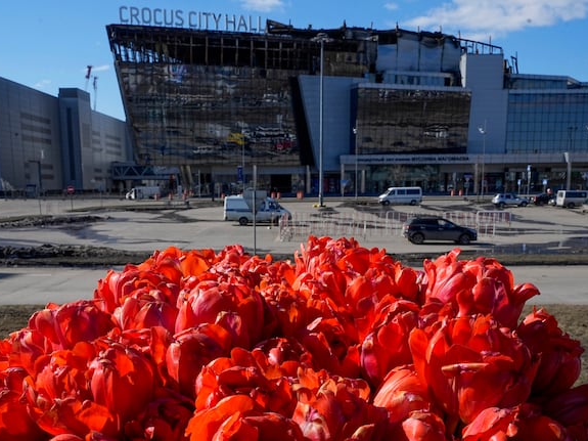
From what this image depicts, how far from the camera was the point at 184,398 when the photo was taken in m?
1.36

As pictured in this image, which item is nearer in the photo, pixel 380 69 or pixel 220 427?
pixel 220 427

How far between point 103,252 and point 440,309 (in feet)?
61.7

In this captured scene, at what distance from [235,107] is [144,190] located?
71.0 feet

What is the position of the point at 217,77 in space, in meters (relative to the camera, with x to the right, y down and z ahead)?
(-12.90, -24.22, 73.44)

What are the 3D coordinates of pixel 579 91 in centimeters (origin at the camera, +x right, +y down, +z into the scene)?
(4974, -2247, 7297)

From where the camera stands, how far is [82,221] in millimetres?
31531

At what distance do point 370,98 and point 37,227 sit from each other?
5518cm

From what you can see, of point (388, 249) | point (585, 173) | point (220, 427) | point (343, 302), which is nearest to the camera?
point (220, 427)

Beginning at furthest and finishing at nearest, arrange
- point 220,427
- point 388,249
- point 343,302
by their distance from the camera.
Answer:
point 388,249, point 343,302, point 220,427

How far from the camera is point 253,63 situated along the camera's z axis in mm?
74119

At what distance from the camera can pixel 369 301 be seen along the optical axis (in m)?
1.89

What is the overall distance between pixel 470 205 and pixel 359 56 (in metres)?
39.4

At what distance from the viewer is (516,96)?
7478 cm

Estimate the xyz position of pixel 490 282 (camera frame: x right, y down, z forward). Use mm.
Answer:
(846, 268, 1819)

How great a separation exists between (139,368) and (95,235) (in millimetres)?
25737

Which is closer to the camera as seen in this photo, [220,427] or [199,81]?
[220,427]

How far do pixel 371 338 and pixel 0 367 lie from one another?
1.34 meters

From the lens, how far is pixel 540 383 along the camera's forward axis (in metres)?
1.57

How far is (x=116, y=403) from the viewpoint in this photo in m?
1.29

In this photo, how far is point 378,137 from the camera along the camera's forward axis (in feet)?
237

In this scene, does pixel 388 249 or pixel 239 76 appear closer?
pixel 388 249

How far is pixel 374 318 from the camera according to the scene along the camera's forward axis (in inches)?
70.2
